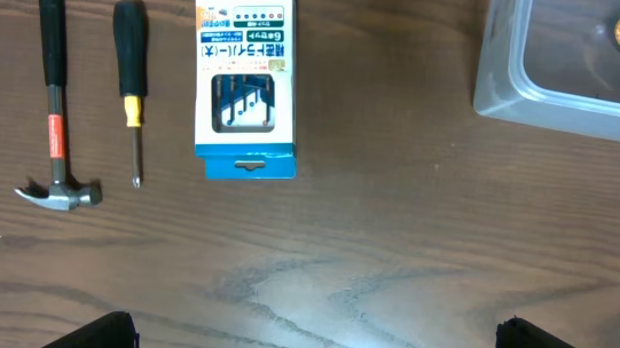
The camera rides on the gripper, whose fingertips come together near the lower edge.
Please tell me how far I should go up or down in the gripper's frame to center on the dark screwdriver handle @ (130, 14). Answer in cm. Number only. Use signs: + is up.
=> 7.9
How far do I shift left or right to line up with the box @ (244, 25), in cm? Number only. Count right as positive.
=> -5.6
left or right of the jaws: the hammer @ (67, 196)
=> left
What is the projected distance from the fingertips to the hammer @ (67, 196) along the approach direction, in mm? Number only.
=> 204
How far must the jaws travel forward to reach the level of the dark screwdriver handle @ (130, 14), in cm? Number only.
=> 26.4
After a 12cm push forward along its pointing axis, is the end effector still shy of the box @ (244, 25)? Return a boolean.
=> true
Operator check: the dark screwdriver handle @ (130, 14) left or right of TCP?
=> left
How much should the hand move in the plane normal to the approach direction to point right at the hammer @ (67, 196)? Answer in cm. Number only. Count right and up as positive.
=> [-20.6, -5.5]
